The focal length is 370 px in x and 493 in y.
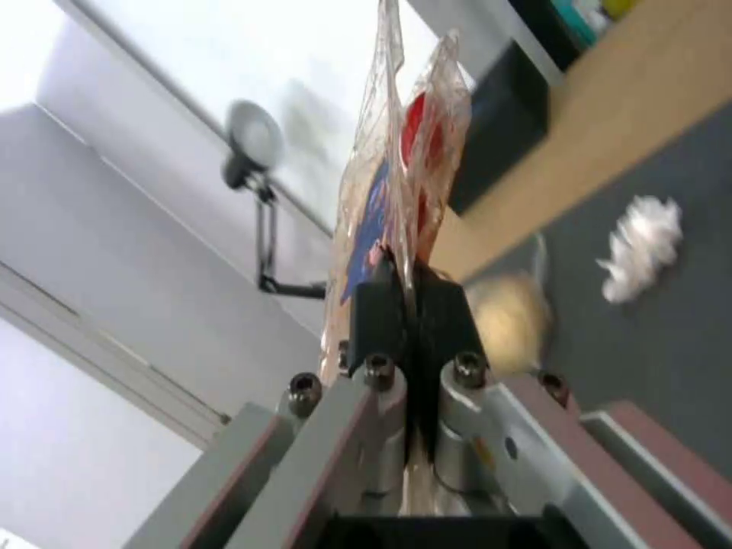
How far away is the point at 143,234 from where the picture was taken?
3.843ft

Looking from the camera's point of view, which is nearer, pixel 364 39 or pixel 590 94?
pixel 590 94

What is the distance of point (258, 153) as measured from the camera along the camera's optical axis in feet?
2.53

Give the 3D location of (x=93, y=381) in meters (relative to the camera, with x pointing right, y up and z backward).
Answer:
(-0.731, -0.213, -0.980)

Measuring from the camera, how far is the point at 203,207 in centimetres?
120.0

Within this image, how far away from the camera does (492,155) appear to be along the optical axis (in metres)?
0.63

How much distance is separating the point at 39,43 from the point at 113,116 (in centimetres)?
19.8

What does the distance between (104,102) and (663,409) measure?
132.0cm

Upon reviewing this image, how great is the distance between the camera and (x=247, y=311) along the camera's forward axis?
130.2 centimetres

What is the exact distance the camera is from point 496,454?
0.08 meters

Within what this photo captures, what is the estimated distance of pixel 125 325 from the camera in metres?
1.06

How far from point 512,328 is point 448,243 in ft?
1.11

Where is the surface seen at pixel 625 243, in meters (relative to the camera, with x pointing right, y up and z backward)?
(0.232, 0.021, -0.331)

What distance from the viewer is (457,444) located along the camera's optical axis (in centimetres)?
9.0

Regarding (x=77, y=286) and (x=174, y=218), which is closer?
(x=77, y=286)

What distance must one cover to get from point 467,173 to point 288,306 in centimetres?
88.5

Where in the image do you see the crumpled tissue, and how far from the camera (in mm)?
(642, 245), 314 mm

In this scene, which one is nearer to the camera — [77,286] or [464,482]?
[464,482]
